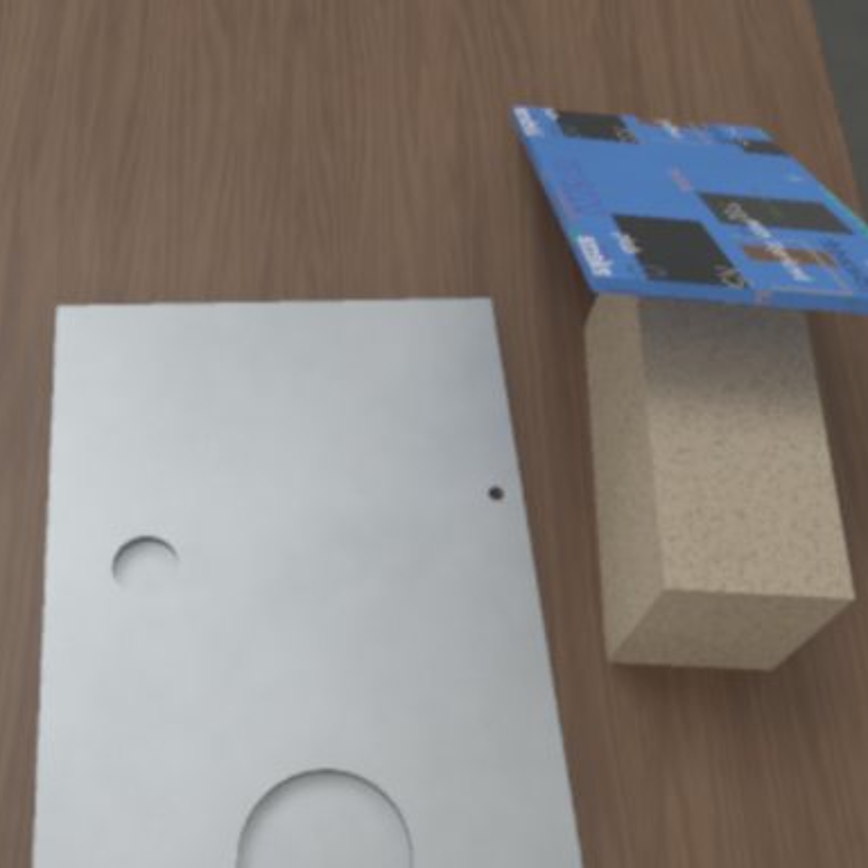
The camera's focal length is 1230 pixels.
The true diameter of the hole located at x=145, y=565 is 0.7 in.
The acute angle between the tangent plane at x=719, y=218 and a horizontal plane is 32°.
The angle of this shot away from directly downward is 30°.
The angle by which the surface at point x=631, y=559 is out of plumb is 0°.
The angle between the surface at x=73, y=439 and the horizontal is 0°.
